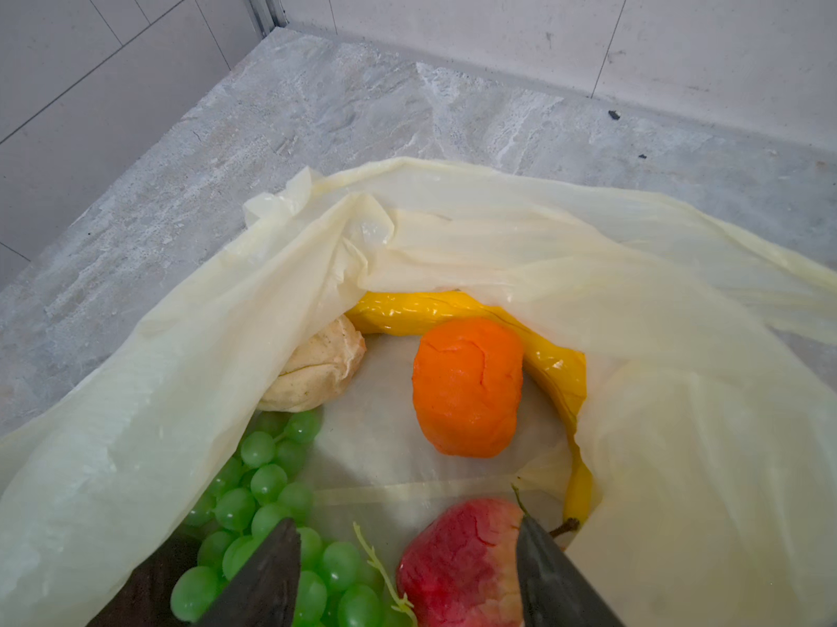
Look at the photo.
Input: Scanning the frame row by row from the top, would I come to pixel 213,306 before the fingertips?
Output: Yes.
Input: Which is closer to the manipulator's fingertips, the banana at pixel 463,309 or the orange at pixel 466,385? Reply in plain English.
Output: Go with the orange.
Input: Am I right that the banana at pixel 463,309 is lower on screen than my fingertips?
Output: No.
